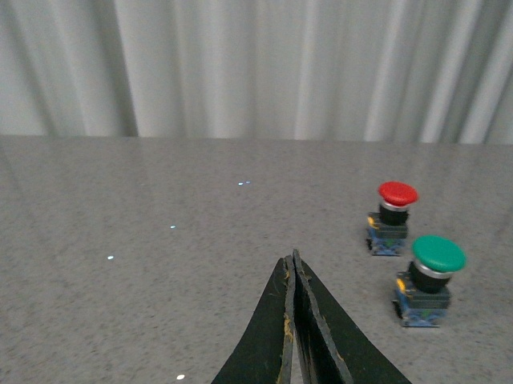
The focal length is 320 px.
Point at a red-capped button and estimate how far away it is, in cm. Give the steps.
Location: (397, 194)
Opposite edges: (379, 187), (416, 200)
Size in the image = sqrt((416 - 379)^2 + (200 - 187)^2) = 39 px
Actual size ≈ 3.7 cm
Depth = focal length * actual size / size in the image = 320 * 3.7 / 39 = 30.4 cm
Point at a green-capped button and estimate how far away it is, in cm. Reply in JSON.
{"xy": [437, 252], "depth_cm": 24.1}
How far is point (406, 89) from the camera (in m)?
0.605
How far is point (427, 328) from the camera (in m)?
0.269
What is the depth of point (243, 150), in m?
0.609
